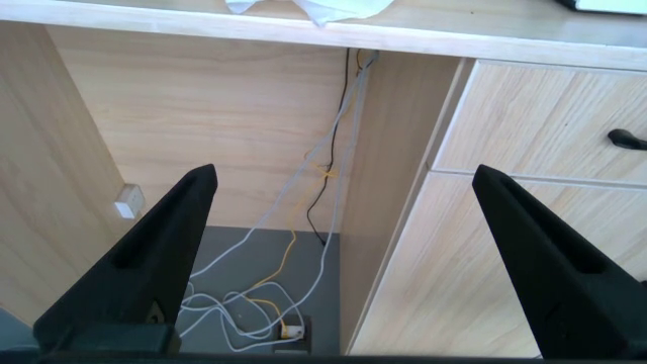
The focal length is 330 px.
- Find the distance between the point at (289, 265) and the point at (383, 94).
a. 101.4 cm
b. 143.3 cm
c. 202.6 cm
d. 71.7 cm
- d
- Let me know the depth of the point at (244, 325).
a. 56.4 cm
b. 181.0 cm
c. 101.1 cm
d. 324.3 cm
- c
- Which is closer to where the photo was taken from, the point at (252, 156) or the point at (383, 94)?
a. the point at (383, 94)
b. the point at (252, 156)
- a
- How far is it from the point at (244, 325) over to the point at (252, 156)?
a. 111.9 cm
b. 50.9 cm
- b
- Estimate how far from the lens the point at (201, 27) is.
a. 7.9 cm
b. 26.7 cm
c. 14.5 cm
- b
